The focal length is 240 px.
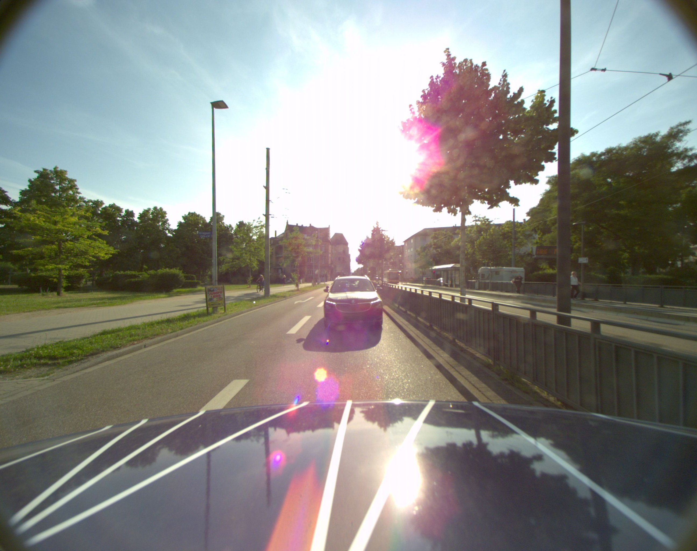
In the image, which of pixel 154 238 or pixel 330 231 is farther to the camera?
pixel 330 231

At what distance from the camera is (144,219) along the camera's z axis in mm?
38746

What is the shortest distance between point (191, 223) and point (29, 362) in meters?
40.3

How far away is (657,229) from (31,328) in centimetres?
3768

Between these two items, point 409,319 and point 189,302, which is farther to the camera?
point 189,302

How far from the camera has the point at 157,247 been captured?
35849 millimetres

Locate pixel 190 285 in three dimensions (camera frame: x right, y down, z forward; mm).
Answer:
(-19223, 832, 29588)

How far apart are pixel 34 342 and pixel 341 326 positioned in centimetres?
772

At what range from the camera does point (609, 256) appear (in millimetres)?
20001

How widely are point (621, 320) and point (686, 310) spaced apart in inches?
116

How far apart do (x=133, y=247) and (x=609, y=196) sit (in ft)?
163

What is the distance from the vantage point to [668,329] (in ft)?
26.6

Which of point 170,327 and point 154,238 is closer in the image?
point 170,327

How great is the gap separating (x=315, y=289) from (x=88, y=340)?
2616cm

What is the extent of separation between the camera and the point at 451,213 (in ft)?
18.9

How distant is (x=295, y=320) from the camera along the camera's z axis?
9.42 meters

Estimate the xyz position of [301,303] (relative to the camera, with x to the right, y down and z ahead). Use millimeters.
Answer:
(-3064, 1606, 15608)

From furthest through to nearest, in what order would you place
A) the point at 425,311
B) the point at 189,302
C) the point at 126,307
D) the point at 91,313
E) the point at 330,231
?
the point at 330,231 → the point at 189,302 → the point at 126,307 → the point at 91,313 → the point at 425,311

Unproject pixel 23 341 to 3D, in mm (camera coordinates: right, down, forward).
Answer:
(-8210, 1580, 6152)

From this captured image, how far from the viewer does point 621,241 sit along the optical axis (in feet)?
68.2

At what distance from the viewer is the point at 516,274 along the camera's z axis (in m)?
24.0

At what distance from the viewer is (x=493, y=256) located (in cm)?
2214

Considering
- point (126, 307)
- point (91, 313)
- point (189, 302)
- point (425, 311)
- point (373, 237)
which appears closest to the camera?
point (425, 311)
